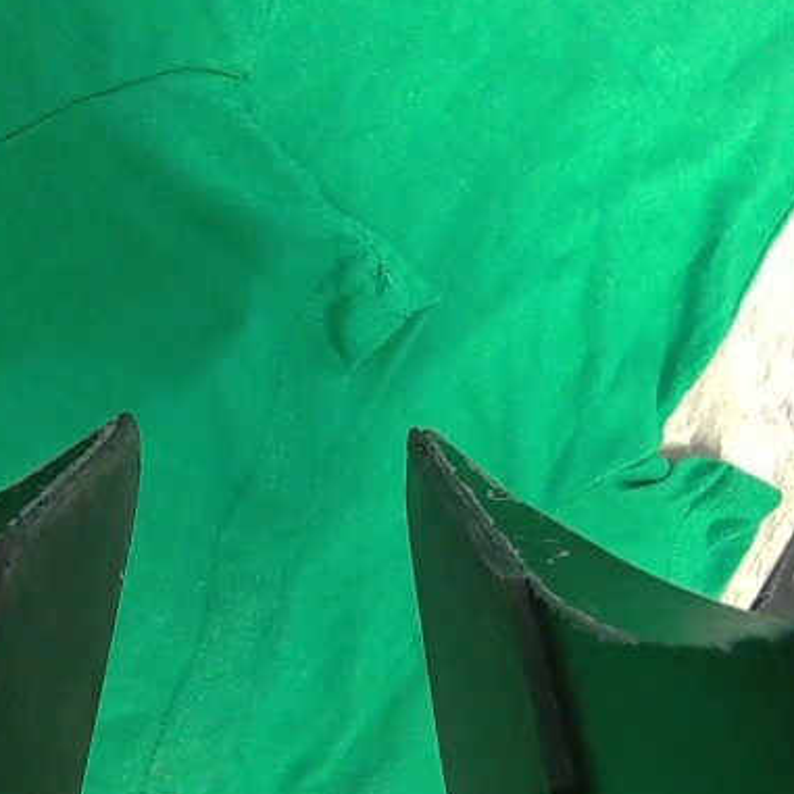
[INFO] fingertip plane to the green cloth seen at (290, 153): 8.2 centimeters
